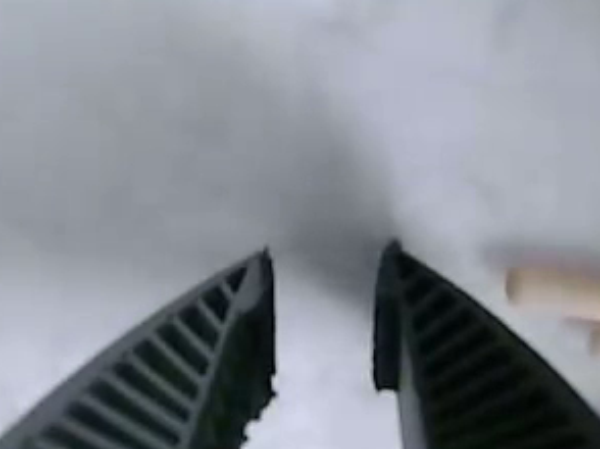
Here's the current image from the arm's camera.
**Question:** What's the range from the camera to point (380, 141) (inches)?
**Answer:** 4.9 in.

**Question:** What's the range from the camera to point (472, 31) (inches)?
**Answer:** 4.7 in.

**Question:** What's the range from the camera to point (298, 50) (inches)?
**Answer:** 4.8 in.

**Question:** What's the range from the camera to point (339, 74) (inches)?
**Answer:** 4.8 in.

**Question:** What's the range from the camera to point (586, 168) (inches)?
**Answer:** 4.9 in.

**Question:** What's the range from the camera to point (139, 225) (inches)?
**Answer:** 5.2 in.

